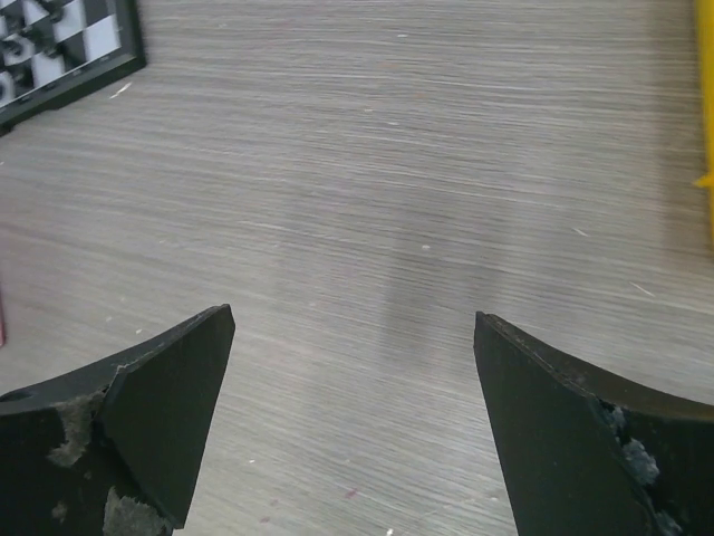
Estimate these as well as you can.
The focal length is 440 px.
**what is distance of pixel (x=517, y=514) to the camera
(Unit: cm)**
11.1

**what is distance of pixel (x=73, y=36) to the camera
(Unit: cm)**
38.5

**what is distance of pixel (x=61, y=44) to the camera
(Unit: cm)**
38.8

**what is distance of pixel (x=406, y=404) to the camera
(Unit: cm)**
29.2

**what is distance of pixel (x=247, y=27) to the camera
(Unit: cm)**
34.9

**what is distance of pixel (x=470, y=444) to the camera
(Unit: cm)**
27.8

